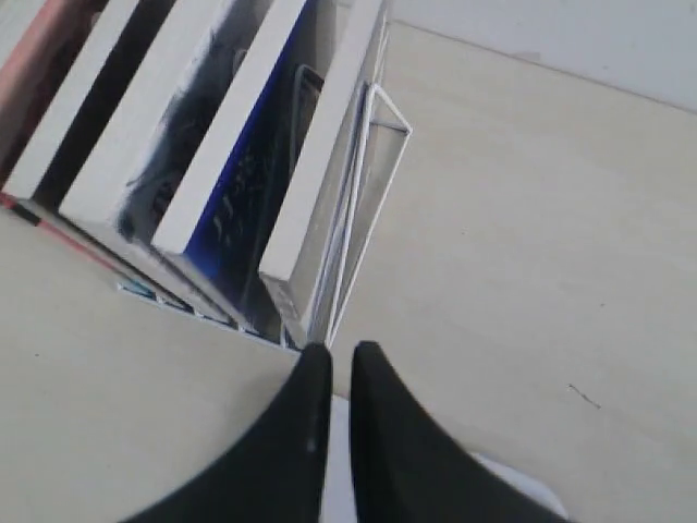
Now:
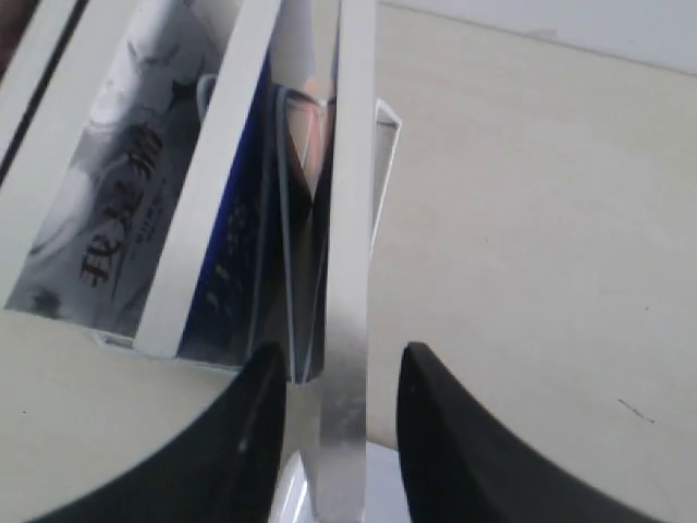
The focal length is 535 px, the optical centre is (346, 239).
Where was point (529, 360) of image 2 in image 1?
[490, 339]
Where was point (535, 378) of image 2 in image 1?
[494, 356]
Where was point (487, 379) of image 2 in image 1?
[451, 354]
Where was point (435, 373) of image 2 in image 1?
on the gripper
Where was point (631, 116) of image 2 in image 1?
[600, 134]
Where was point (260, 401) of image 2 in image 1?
on the gripper
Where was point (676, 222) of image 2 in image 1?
[633, 230]
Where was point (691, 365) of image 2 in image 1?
[635, 355]
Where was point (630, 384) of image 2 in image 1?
[578, 367]
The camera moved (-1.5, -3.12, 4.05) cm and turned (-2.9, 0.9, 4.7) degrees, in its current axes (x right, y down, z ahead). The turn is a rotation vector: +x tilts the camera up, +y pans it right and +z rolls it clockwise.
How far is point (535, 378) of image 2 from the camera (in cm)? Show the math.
Match in image 1: (494, 356)
Lens distortion: small
Without the rotation = (494, 356) rotated by (2.9, -0.9, -4.7) degrees = (492, 316)
Parallax in y = 316 − 378 = -62 px
Pixels from centre = 316 − 239 = 77 px
Depth = (focal length × move down − pixels from centre × move ahead) ÷ parallax = (535 × (-3.12) − 77 × 4.05) ÷ (-62) = (-1669.2 − 311.85) ÷ (-62) = -1981.05 ÷ (-62) = 32.0 cm
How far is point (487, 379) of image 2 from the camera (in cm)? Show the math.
Match in image 1: (451, 354)
Lens distortion: small
Without the rotation = (451, 354) rotated by (2.9, -0.9, -4.7) degrees = (449, 317)
Parallax in y = 317 − 379 = -62 px
Pixels from centre = 317 − 239 = 78 px
Depth = (focal length × move down − pixels from centre × move ahead) ÷ parallax = (535 × (-3.12) − 78 × 4.05) ÷ (-62) = (-1669.2 − 315.9) ÷ (-62) = -1985.1 ÷ (-62) = 32.0 cm
